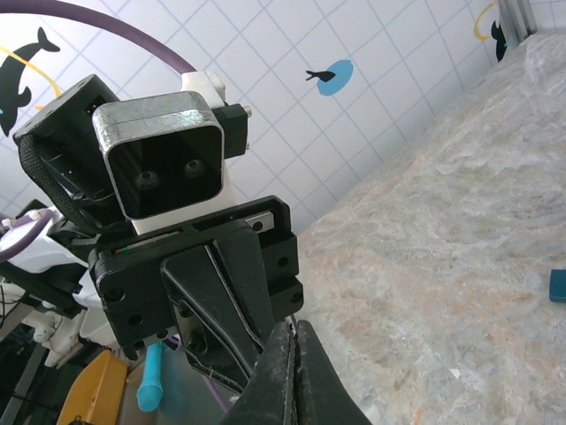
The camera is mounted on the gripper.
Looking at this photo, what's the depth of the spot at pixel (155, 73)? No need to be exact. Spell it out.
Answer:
six hundred four millimetres
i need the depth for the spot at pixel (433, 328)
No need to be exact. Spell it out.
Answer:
four hundred forty-three millimetres
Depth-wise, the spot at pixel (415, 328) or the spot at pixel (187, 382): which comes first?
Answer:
the spot at pixel (415, 328)
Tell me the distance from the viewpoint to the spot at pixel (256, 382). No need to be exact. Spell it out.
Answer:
sixty-three millimetres
